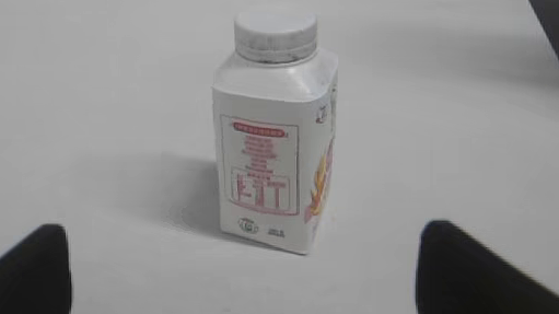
[request] Is the pointing axis of your fingers within 3 centimetres of the bottle? Answer in JSON.
[reply] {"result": false}
[request] How far forward of the tool tip is the bottle, along the tool axis? Use cm. Answer in JSON.
[reply] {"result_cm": 16.2}
